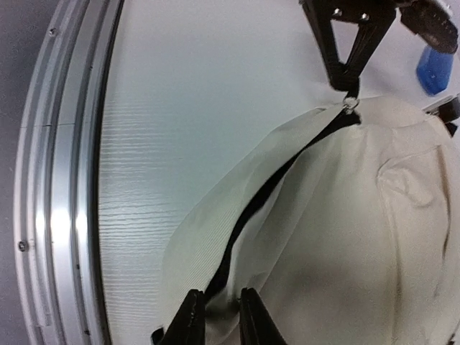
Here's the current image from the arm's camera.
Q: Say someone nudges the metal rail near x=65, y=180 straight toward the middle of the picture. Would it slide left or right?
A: right
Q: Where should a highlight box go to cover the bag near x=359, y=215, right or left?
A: right
